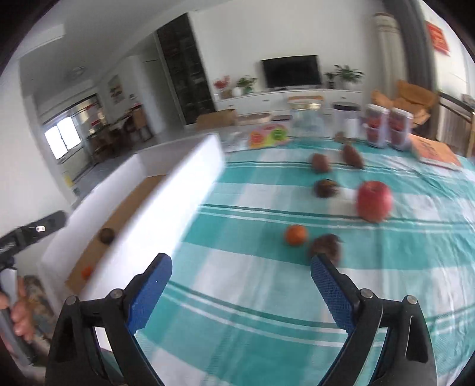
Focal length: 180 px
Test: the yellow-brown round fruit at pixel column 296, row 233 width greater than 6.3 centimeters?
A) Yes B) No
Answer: B
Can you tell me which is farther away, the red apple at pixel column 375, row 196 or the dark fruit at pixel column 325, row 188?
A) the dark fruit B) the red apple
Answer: A
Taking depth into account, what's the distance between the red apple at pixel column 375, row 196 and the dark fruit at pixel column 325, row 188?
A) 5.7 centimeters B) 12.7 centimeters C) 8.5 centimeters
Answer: C
